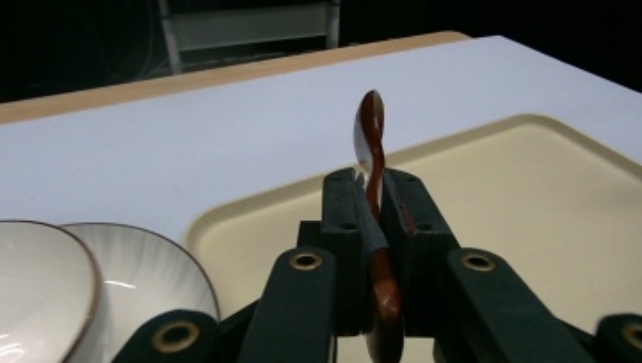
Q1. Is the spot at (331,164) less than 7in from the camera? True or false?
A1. False.

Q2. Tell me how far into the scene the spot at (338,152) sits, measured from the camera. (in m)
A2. 0.438m.

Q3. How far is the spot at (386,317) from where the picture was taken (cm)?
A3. 7.4cm.

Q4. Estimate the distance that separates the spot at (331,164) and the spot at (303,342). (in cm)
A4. 36.7cm.

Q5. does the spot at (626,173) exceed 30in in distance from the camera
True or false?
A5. False.

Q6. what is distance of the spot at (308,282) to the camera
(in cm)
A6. 6.7cm.

